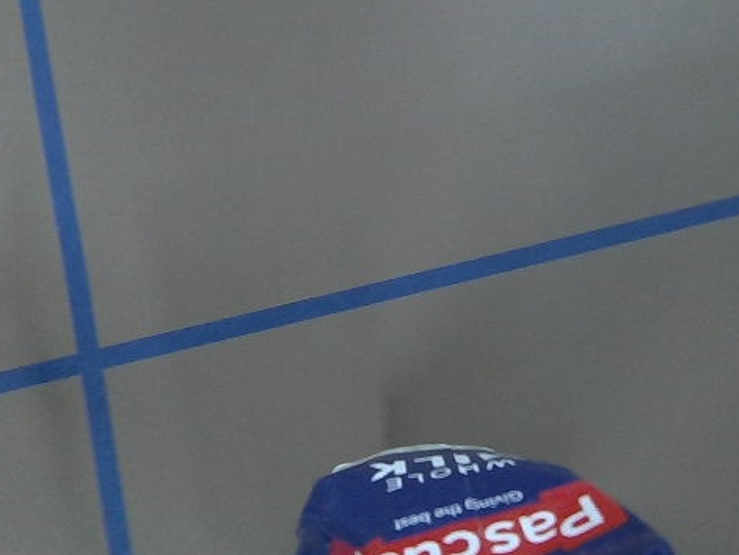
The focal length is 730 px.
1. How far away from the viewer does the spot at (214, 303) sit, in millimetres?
about 343 millimetres
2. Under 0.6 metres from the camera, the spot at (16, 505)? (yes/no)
yes
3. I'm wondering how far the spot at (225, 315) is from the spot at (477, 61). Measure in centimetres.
about 17.6 centimetres
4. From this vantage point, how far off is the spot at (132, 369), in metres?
about 0.337 metres
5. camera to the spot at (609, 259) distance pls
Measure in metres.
about 0.344 metres
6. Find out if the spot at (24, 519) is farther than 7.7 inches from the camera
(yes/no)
yes
